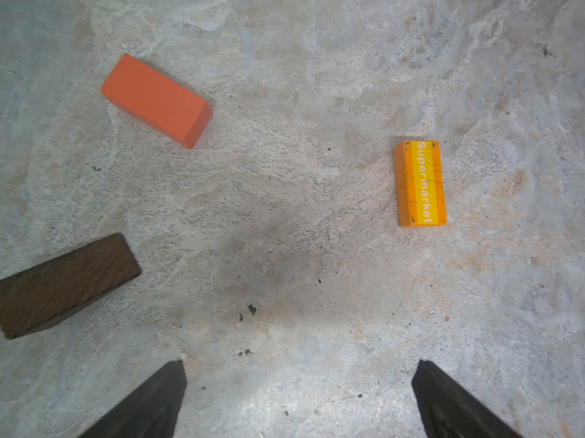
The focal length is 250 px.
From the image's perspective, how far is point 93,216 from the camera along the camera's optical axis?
0.17 metres

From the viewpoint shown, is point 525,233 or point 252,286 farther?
point 525,233

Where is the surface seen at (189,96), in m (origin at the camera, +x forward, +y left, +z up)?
(0.168, 0.067, 0.075)

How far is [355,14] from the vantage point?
8.09 inches

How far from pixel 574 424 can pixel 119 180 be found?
370 mm

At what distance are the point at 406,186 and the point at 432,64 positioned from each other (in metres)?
0.11

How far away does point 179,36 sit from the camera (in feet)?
0.62

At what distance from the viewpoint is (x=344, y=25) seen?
20.3 centimetres

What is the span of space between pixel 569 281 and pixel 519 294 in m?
0.05

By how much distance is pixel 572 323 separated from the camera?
7.16 inches

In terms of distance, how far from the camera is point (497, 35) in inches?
8.47

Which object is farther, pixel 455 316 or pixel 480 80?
pixel 480 80

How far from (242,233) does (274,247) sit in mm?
24

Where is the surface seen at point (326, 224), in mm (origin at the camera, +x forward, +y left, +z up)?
(178, -24, -5)

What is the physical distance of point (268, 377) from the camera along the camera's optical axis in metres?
0.16

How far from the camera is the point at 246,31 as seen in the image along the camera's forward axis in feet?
0.64

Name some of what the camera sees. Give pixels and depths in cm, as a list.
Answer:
- yellow-orange lettered block [420, 183]: 17.3 cm
- dark brown block [61, 284]: 14.4 cm
- orange block [156, 100]: 16.6 cm
